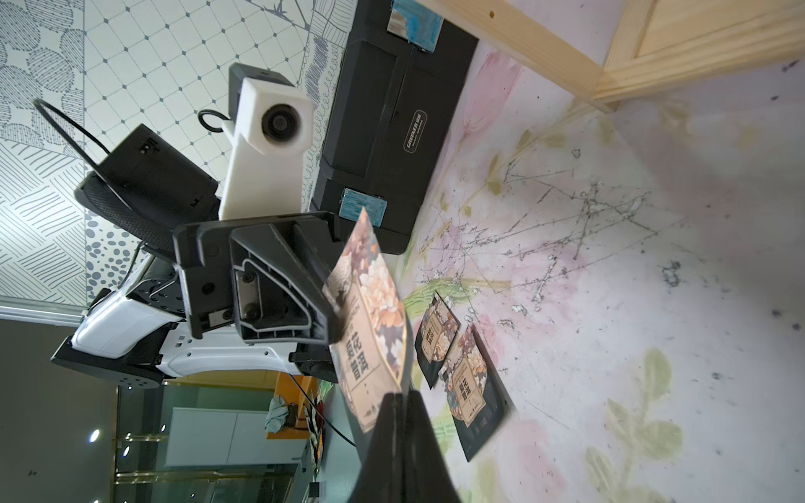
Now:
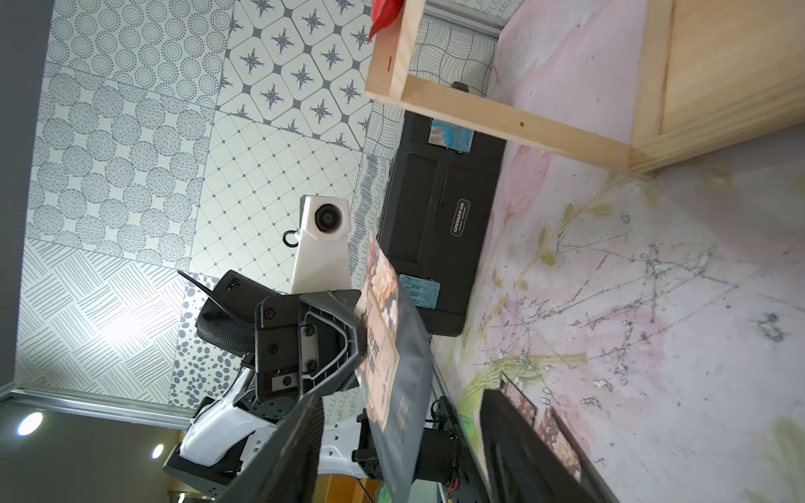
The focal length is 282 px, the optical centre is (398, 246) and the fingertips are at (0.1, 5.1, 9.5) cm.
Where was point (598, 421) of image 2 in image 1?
[509, 339]
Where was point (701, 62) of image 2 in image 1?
out of view
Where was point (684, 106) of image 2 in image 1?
[669, 25]
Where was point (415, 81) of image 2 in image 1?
out of view
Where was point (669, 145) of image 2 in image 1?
[640, 73]
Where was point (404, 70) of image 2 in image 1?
out of view
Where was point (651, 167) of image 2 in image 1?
[615, 98]
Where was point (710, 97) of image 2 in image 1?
[699, 17]
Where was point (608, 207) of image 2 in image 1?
[563, 139]
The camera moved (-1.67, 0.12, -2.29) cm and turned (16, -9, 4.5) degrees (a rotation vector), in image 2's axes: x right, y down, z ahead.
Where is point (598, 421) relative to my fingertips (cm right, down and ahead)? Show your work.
Same point in image 1: (509, 339)
Lens distortion: small, but non-square pixels can throw off triangulation
Depth ≈ 22.7 cm
Right of the camera ≈ 16.1 cm
Down from the camera ≈ 13.2 cm
Offset = (right, down, depth) - fingertips = (16.1, 13.2, 22.7) - (0.1, 5.1, 9.5) = (16.0, 8.1, 13.2) cm
Between the fingers? no
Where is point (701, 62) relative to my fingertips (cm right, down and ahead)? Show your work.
Same point in image 1: out of view, so can't triangulate
Depth ≈ 18.1 cm
Right of the camera ≈ 19.6 cm
Down from the camera ≈ -11.0 cm
Offset = (right, down, depth) - fingertips = (19.6, -11.0, 18.1) - (0.1, 5.1, 9.5) = (19.5, -16.1, 8.6) cm
Between the fingers? no
